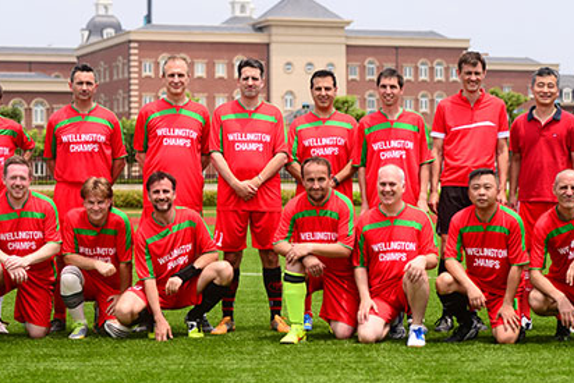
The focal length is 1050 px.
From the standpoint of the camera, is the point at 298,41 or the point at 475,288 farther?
the point at 298,41

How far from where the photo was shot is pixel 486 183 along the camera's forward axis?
24.2 feet

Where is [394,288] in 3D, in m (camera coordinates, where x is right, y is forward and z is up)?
(0.79, 7.71, -0.71)

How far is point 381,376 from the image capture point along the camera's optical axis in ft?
20.8

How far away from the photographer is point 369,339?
7554mm

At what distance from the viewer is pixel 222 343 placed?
7669mm

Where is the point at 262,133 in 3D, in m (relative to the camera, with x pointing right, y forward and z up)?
(-0.20, 8.52, 0.47)

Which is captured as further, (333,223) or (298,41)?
(298,41)

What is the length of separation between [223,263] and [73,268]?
1.14 m

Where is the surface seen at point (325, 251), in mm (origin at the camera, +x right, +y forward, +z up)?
(279, 7711, -437)

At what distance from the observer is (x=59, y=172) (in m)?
8.72

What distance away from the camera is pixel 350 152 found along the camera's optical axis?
865 cm

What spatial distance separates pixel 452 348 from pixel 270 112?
2.54 meters

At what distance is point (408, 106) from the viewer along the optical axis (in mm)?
76806

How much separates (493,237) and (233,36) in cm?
6560

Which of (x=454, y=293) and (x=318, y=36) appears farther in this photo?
(x=318, y=36)

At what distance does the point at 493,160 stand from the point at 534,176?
0.36 meters

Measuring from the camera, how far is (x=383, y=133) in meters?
8.46

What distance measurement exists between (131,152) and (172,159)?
138 ft

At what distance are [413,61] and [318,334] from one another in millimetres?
69895

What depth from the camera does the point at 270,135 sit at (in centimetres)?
854
